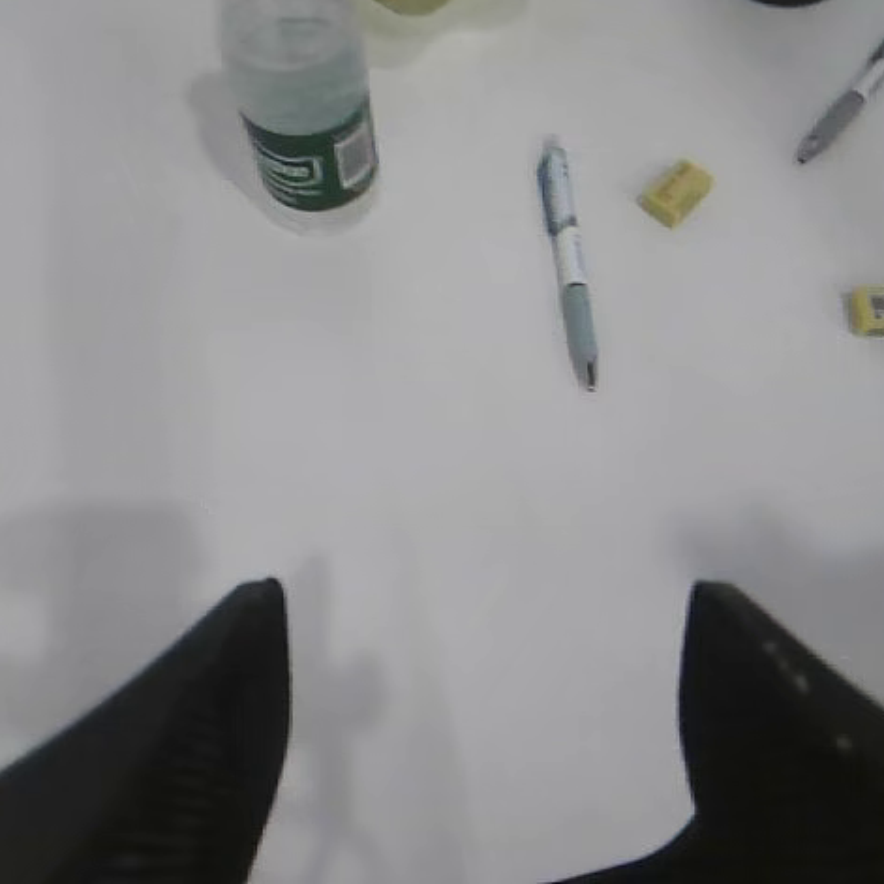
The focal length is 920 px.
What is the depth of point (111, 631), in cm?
37.4
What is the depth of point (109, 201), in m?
0.47
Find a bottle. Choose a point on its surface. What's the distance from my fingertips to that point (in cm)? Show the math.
Where the fingertips would meet: at (479, 642), depth ≈ 12.0 cm
Bottle: at (293, 49), depth ≈ 36.4 cm
Ahead = object depth - fingertip depth = 36.4 - 12.0 = 24.4 cm
Right of the fingertips ≈ -6.8 cm
Down from the fingertips ≈ -16.9 cm
Straight-line distance = sqrt(ahead^2 + right^2 + down^2) = sqrt(24.4^2 + (-6.8)^2 + (-16.9)^2) = 30.5 cm
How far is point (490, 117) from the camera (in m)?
0.49
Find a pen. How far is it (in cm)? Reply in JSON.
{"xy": [556, 169], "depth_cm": 46.5}
